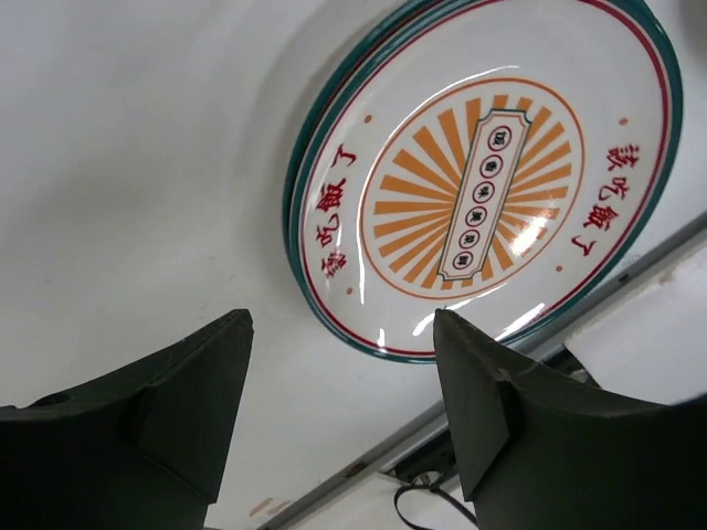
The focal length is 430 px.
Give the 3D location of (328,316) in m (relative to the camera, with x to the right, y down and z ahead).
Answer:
(-0.015, 0.023, 0.224)

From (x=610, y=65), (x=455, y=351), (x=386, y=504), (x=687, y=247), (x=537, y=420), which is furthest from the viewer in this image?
(x=386, y=504)

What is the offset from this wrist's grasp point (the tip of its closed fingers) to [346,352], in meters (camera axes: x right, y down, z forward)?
(-0.001, 0.038, 0.137)

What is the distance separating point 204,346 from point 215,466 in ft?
0.109

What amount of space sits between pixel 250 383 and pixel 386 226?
141mm

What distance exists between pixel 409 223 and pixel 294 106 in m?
0.081

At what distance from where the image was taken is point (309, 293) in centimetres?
21.1

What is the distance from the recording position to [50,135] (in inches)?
6.42

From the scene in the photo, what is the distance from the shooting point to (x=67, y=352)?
227 millimetres

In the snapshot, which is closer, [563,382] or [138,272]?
[563,382]

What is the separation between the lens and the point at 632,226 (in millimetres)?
249

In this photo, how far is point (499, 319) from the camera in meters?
0.287

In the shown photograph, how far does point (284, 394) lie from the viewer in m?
0.296

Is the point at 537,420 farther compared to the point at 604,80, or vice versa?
the point at 604,80

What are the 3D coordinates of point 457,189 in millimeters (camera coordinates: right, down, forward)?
(51, -41, 218)

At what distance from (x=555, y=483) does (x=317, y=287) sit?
0.527 ft

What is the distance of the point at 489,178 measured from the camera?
21.9 centimetres

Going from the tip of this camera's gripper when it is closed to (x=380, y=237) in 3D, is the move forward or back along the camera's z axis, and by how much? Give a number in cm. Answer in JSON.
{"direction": "forward", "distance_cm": 7.3}

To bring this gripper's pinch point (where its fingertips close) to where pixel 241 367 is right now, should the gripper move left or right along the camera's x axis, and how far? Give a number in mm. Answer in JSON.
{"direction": "left", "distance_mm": 31}

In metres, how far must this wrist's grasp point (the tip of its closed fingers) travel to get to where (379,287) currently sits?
0.092

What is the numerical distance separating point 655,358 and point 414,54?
380mm

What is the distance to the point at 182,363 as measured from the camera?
0.310 feet

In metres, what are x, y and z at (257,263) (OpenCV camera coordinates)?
(-0.051, -0.004, 0.224)

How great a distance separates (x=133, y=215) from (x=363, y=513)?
1.262 feet

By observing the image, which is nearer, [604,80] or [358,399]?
[604,80]

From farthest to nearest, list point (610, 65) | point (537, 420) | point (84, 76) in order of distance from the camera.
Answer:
point (610, 65) > point (84, 76) > point (537, 420)

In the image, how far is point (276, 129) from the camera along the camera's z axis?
18.5 centimetres
